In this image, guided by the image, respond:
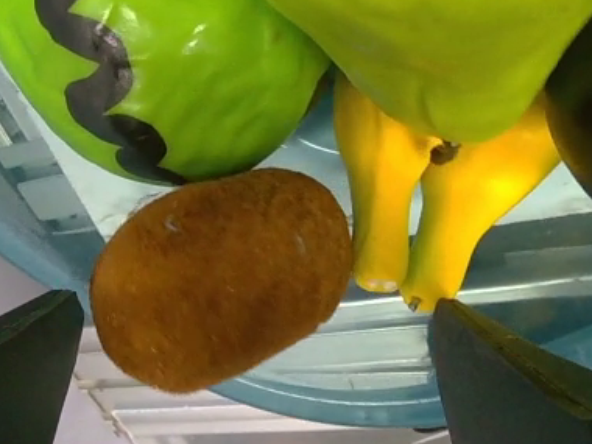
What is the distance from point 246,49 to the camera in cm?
11.6

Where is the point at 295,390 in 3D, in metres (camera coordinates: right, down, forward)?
(0.000, 0.047, 0.168)

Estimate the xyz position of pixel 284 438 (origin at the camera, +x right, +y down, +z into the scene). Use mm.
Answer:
(-6, 119, 331)

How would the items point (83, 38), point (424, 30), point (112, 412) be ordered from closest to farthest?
point (424, 30)
point (83, 38)
point (112, 412)

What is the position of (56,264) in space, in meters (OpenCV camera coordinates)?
(-0.060, 0.010, 0.150)

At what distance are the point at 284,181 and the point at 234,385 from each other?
0.066m

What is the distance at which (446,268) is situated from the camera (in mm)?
155

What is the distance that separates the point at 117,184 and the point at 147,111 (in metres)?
0.131

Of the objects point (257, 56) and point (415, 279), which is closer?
point (257, 56)

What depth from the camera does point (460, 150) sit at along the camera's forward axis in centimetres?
14.8

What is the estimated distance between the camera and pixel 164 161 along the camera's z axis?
12.8cm

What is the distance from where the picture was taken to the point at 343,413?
0.541 ft

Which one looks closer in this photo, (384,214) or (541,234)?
(384,214)

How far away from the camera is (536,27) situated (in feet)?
0.264

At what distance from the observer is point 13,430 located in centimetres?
10.9

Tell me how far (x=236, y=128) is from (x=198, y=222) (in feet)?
0.075

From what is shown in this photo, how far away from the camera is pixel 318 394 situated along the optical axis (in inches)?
6.60

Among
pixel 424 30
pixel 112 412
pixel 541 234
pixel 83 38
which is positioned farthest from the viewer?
pixel 112 412

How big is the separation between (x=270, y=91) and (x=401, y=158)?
0.123ft

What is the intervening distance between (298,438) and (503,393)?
0.247m

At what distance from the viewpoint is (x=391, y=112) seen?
11.3 cm

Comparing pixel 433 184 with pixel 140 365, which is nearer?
pixel 140 365

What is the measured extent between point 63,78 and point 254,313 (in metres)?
0.058
